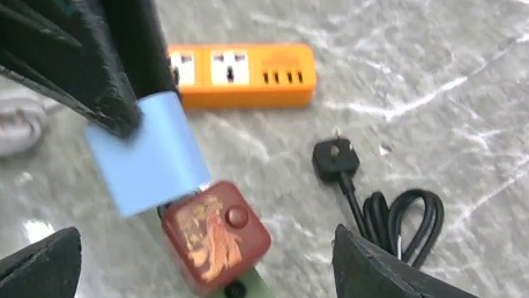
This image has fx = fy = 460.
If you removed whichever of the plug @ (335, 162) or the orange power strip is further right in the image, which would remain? the orange power strip
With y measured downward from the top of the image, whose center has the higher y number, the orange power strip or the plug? the plug
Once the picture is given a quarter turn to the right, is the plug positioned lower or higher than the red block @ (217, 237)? lower
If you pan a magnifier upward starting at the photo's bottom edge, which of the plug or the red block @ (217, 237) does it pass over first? the red block
